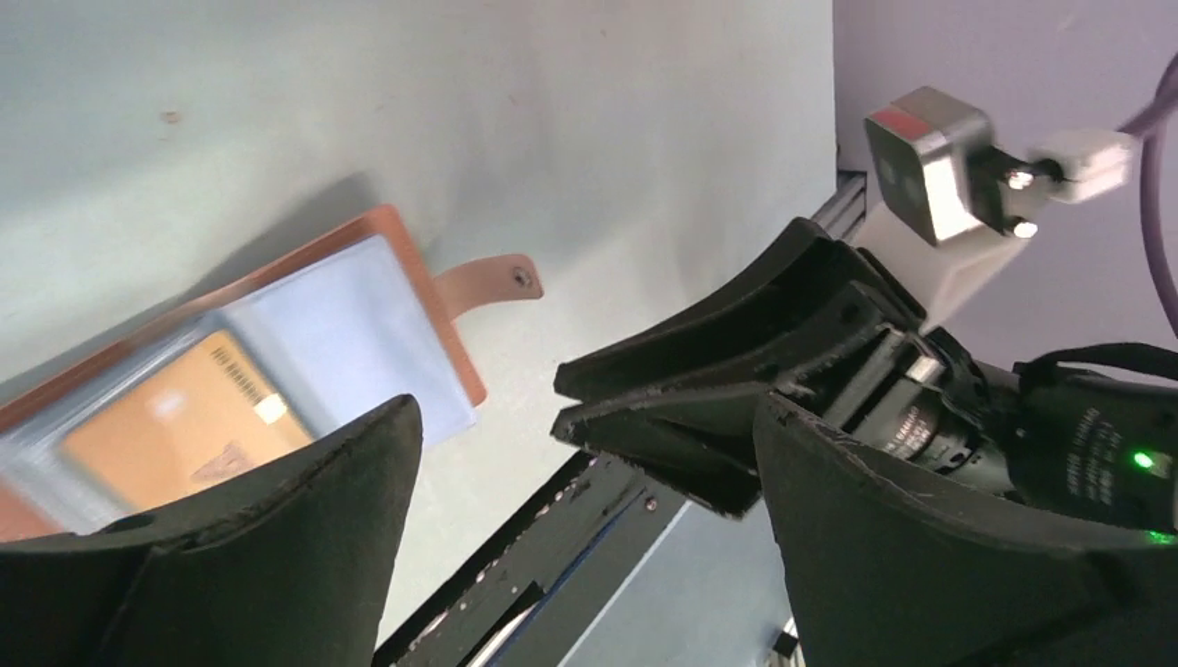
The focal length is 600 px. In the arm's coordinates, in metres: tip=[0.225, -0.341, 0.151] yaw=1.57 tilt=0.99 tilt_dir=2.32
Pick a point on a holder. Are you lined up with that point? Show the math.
Holder: pixel (347, 320)
Where the gripper would land if lowered straight down: (344, 323)
Error right in the image ≈ 0.002 m
Error up in the image ≈ 0.001 m
Image right, in the arm's axes = (cos(yaw), sin(yaw)) = (cos(1.57), sin(1.57)) = (0.001, 1.000)
Image up, in the arm's axes = (-sin(yaw), cos(yaw)) = (-1.000, 0.001)
Move = error right × image right + error up × image up = 0.002 × (0.001, 1.000) + 0.001 × (-1.000, 0.001) = (-0.001, 0.002) m
Goal = tip + move = (0.225, -0.341) + (-0.001, 0.002) = (0.224, -0.339) m
Distance to move = √((-0.001)² + 0.002²) = 0.002 m
Lined up (within 0.02 m)? 0.002 < 0.02, so yes
